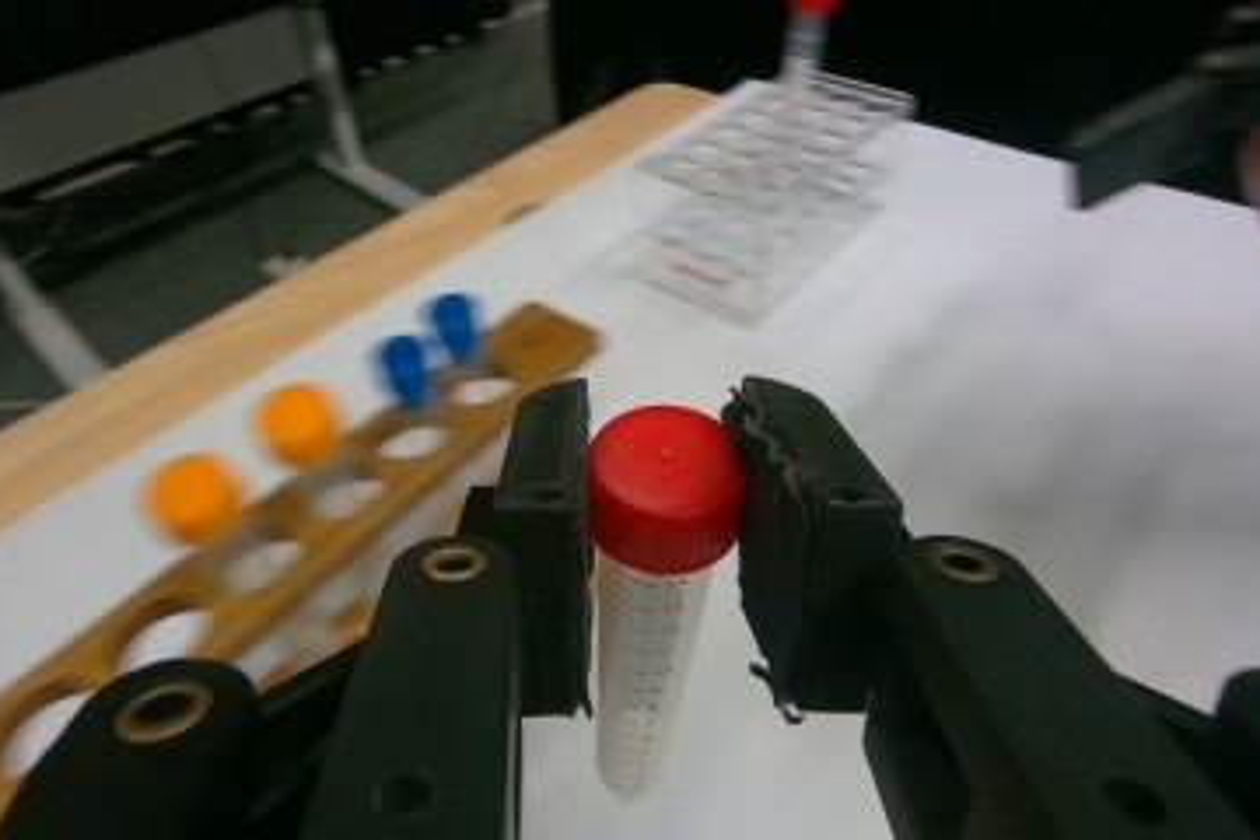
If the two objects were slid sideways until they lined up along the camera's line of sight, which would block the other from view, the red cap near (666, 481) or the orange cap near (190, 495)? the red cap
Sliding the red cap near (666, 481) straight sideways in the image until it meets the orange cap near (190, 495), which direction would it travel: left or right? left
Sweeping the red cap near (666, 481) away from the orange cap near (190, 495) means moving it which way in the image, left or right? right
